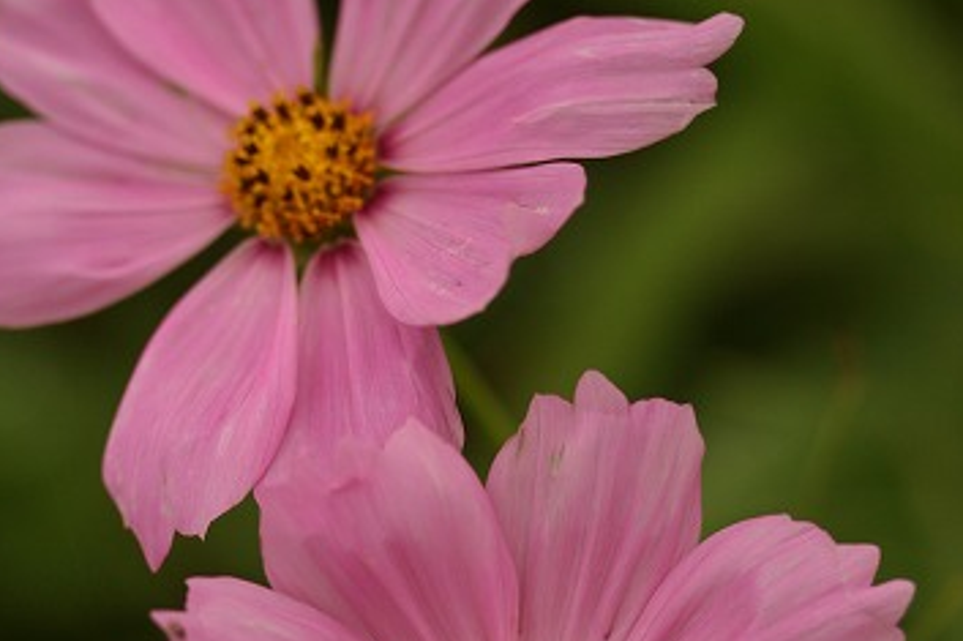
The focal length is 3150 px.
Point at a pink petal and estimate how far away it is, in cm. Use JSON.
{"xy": [566, 96], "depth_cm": 27.2}
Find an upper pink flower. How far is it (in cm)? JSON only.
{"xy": [285, 140], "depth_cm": 29.8}
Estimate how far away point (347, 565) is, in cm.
26.3
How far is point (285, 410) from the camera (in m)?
0.274
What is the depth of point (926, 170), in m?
0.394
